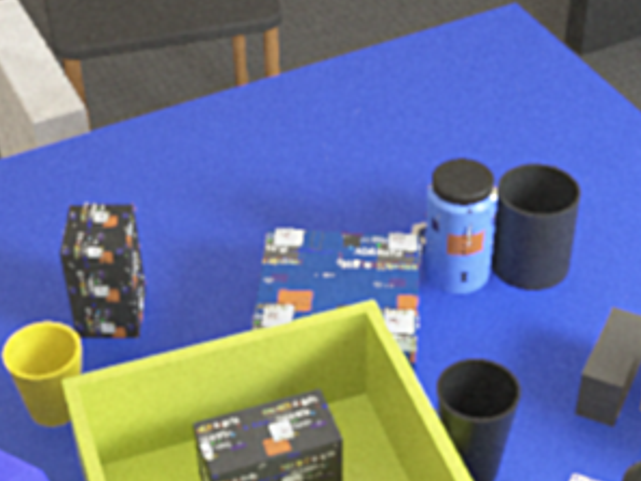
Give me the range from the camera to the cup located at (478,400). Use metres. 1.2 m
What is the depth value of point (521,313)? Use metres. 1.4 m
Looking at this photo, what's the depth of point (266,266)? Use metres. 1.4 m
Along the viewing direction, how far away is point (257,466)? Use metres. 1.2 m
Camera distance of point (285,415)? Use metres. 1.2 m
